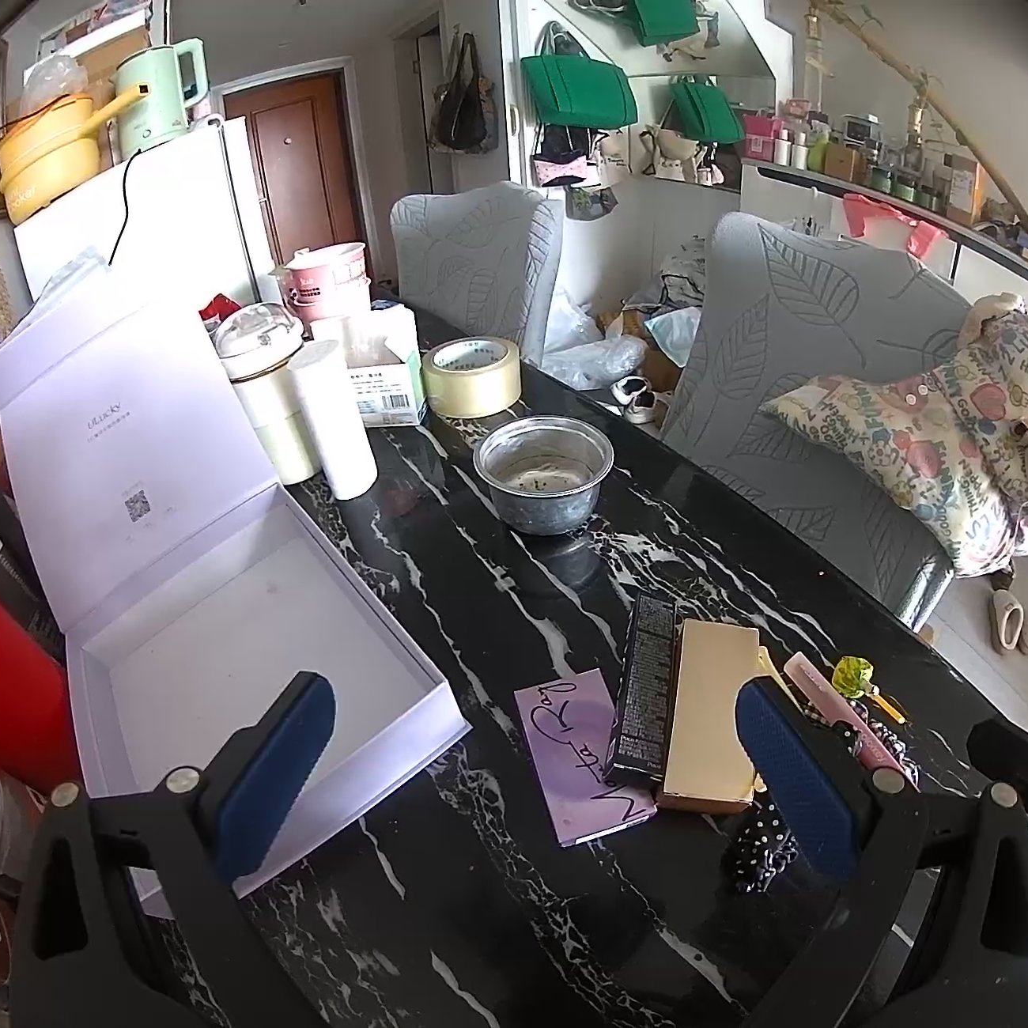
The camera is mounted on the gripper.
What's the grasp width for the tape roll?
Roughly 9.8cm.
